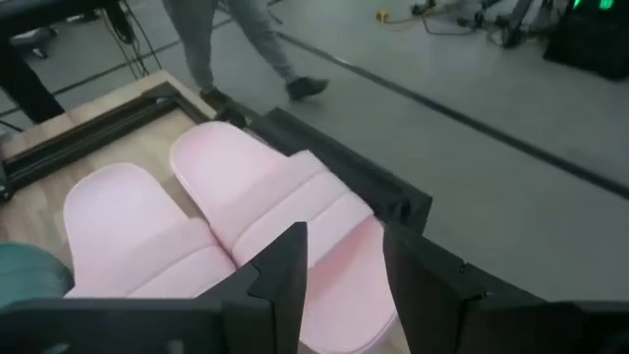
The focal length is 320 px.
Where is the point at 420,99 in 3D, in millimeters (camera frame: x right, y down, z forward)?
(646, -487, 1961)

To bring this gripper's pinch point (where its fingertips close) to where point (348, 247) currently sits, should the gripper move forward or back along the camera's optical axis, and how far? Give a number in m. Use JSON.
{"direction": "forward", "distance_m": 0.103}

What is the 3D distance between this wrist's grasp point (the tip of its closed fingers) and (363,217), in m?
0.11

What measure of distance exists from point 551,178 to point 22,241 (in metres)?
1.84

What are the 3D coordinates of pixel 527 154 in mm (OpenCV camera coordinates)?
(1062, -121, 1584)

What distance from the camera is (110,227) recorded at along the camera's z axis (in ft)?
0.78

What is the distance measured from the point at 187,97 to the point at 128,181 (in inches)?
16.74

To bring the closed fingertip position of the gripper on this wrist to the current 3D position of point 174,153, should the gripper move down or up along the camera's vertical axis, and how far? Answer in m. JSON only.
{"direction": "up", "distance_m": 0.042}

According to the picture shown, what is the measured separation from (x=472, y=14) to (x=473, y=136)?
61.69 inches

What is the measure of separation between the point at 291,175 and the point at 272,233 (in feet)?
0.14

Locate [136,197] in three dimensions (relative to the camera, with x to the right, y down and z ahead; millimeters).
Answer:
(-144, 15, 255)

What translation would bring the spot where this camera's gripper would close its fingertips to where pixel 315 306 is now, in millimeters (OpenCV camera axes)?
(-10, 60, 87)

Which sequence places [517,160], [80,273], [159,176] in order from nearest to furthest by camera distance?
[80,273], [159,176], [517,160]

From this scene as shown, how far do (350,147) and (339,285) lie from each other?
1564mm

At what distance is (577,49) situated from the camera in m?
1.96

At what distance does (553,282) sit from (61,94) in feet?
10.42

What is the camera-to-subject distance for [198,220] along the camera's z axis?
20.7 centimetres

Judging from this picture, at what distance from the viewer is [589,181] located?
1.44m

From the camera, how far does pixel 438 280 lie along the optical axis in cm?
6.8

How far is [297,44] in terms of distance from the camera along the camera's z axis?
2585 millimetres

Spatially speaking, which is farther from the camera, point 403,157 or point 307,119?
point 307,119

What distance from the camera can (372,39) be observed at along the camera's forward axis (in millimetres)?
2526

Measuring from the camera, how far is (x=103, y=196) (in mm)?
259

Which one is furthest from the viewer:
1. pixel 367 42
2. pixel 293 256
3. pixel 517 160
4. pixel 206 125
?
pixel 367 42

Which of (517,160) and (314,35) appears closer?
(517,160)

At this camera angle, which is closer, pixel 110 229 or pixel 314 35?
pixel 110 229

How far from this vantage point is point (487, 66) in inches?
84.27
